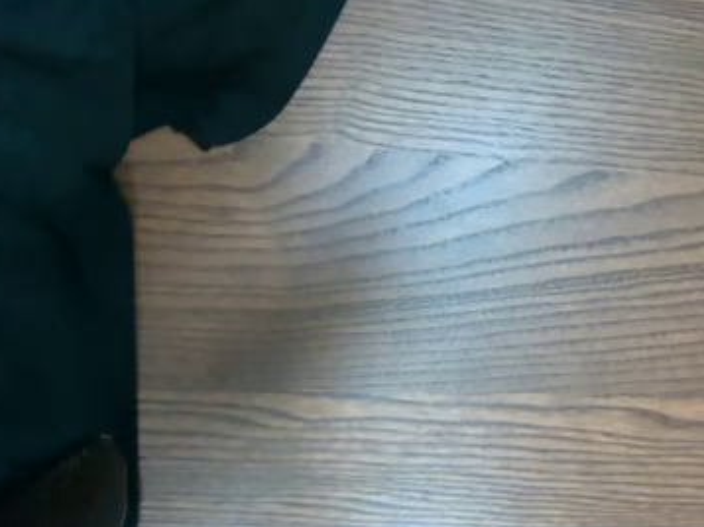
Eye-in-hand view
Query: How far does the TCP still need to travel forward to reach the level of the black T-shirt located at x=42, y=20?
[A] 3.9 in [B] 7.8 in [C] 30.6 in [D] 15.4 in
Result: B
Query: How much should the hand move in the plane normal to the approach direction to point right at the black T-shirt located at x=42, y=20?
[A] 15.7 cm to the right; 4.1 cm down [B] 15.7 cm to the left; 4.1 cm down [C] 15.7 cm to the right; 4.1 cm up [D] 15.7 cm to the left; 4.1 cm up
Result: D
